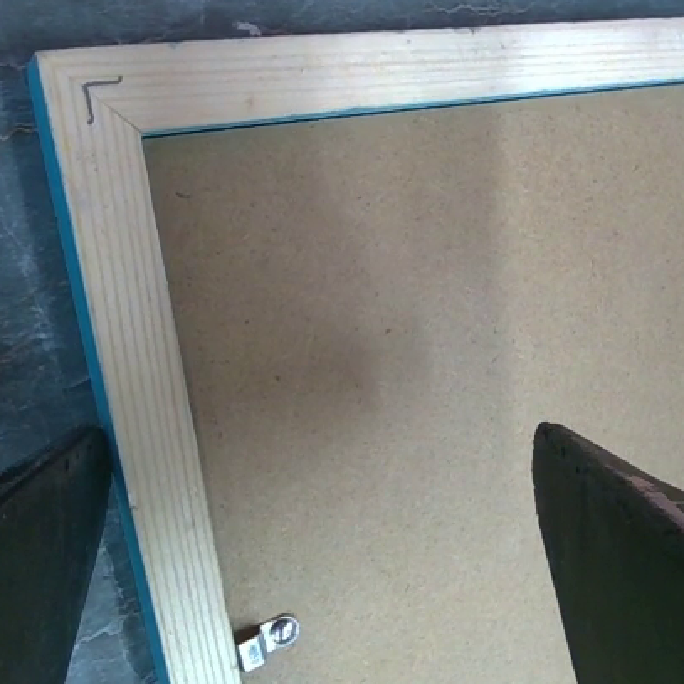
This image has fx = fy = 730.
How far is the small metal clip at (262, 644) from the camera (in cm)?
18.0
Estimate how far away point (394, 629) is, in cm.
19.2
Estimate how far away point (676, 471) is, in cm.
23.1
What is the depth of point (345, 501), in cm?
17.8
